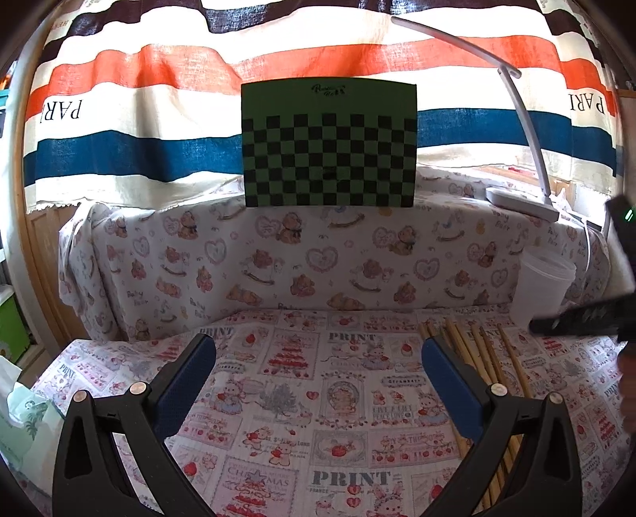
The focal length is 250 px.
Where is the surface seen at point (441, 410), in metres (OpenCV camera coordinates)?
(0.108, 0.125, 0.164)

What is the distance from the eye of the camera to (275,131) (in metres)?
0.204

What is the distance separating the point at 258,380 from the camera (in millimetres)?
206

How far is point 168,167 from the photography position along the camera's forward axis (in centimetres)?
26.5

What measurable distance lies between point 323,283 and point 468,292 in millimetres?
207

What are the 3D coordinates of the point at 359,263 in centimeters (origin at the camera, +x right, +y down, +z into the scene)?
(5.1, -0.2, 28.4)

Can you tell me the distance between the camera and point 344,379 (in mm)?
209

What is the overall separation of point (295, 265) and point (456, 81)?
0.393m

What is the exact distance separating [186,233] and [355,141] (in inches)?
8.84

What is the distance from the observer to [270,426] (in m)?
0.161

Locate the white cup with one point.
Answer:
[545, 286]

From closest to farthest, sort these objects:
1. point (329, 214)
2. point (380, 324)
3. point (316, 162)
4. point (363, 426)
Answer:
1. point (363, 426)
2. point (316, 162)
3. point (329, 214)
4. point (380, 324)

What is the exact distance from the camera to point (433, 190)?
345 mm

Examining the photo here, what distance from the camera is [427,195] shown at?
30.4 cm

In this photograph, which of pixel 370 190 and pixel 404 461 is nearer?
pixel 404 461

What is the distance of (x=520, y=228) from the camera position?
25.3cm

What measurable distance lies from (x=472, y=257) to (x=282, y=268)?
246 millimetres

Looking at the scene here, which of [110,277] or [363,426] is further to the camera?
[110,277]
